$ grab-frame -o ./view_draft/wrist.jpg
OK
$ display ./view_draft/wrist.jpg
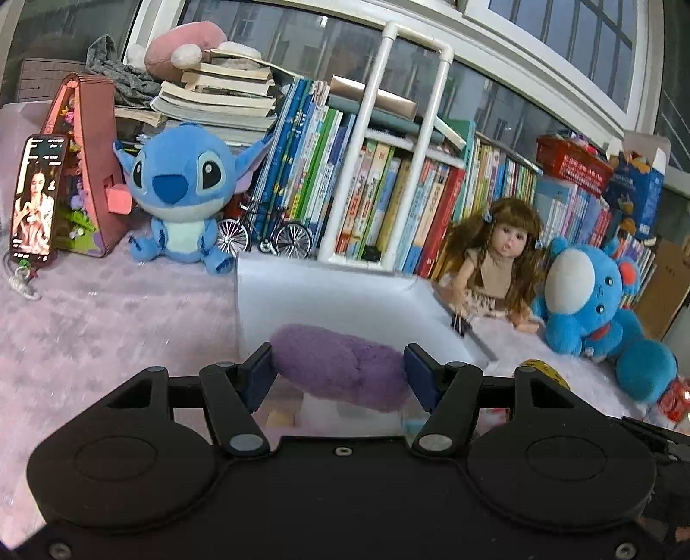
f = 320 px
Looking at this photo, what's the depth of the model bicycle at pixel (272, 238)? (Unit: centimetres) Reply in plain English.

Along the camera's viewing axis, the model bicycle at pixel (272, 238) is 50.0 centimetres out.

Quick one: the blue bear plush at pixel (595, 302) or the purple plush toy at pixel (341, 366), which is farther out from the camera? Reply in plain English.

Looking at the purple plush toy at pixel (341, 366) and the blue bear plush at pixel (595, 302), the one further back is the blue bear plush.

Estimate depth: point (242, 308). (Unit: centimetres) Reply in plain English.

The distance from the camera to point (242, 308) is 35.6 centimetres.

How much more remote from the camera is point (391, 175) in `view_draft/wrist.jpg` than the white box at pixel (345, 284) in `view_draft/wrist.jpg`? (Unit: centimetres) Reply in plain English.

The additional distance from the camera to point (391, 175) in `view_draft/wrist.jpg`, beyond the white box at pixel (345, 284) in `view_draft/wrist.jpg`, is 8.0 centimetres.

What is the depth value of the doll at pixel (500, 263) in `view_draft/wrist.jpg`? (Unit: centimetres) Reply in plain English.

The doll at pixel (500, 263) in `view_draft/wrist.jpg` has a depth from the camera of 52.3 centimetres.

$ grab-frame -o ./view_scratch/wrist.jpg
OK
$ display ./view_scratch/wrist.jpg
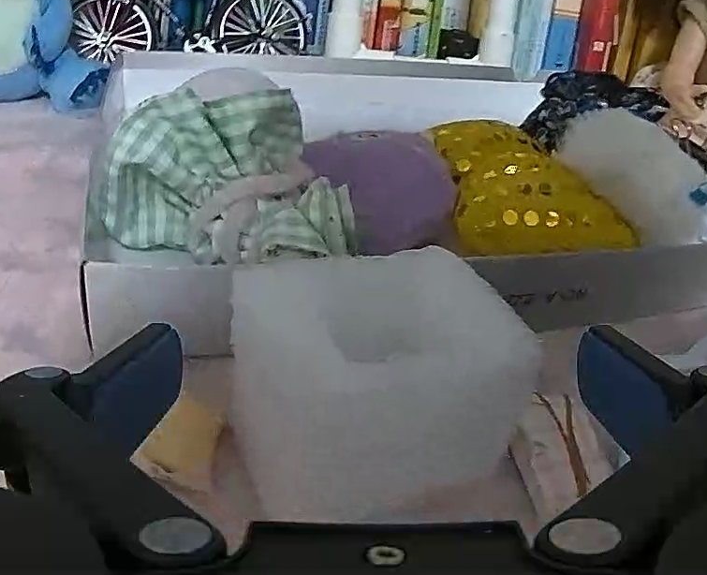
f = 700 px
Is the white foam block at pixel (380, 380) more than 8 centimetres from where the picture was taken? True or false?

true

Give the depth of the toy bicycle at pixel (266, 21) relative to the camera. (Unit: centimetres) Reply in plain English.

By my estimate, the toy bicycle at pixel (266, 21) is 45.1 centimetres from the camera.

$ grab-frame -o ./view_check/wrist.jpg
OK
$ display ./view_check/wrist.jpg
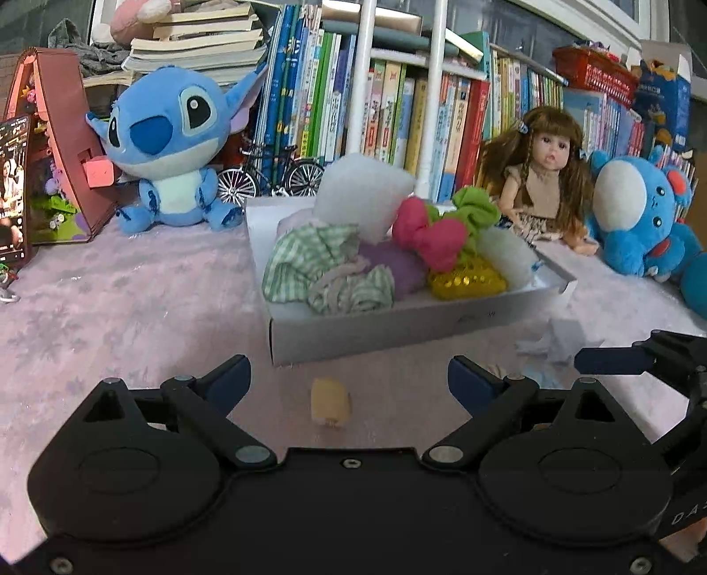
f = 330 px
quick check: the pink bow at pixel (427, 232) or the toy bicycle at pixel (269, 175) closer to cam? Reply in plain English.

When the pink bow at pixel (427, 232) and the toy bicycle at pixel (269, 175) are compared by distance to the camera, the closer is the pink bow.

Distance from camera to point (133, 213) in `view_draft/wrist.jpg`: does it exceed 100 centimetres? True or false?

false

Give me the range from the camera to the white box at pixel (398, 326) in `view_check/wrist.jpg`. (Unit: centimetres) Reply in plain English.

The white box at pixel (398, 326) in `view_check/wrist.jpg` has a depth from the camera of 20.7 centimetres.

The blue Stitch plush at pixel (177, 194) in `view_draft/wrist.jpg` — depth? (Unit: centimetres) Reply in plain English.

The camera sees the blue Stitch plush at pixel (177, 194) in `view_draft/wrist.jpg` at a depth of 32.9 centimetres.

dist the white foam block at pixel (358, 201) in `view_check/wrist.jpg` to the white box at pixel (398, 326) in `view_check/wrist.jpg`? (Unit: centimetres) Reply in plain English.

Between the white foam block at pixel (358, 201) in `view_check/wrist.jpg` and the white box at pixel (398, 326) in `view_check/wrist.jpg`, the distance is 9.9 centimetres.

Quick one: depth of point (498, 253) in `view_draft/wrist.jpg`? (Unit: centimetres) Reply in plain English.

Point (498, 253) in `view_draft/wrist.jpg` lies at roughly 51.8 centimetres from the camera.

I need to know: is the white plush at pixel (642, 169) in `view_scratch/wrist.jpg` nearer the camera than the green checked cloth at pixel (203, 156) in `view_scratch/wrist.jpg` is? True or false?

false

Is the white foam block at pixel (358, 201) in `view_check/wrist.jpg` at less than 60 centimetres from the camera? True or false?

true

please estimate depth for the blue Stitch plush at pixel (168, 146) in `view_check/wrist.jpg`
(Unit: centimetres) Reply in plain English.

The depth of the blue Stitch plush at pixel (168, 146) in `view_check/wrist.jpg` is 26.4 centimetres.

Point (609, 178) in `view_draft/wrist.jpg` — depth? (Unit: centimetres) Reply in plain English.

The image puts point (609, 178) in `view_draft/wrist.jpg` at a depth of 59.3 centimetres.

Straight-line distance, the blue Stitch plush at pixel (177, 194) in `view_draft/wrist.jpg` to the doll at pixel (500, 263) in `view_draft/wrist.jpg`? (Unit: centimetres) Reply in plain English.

In the real scene, the blue Stitch plush at pixel (177, 194) in `view_draft/wrist.jpg` and the doll at pixel (500, 263) in `view_draft/wrist.jpg` are separated by 51.3 centimetres, point to point.

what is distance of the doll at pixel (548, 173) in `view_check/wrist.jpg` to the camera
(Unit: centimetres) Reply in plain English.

Seen from the camera, the doll at pixel (548, 173) in `view_check/wrist.jpg` lies at a depth of 42.4 centimetres.

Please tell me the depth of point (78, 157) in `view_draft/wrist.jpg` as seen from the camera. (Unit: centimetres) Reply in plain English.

The scene depth at point (78, 157) in `view_draft/wrist.jpg` is 28.7 centimetres.

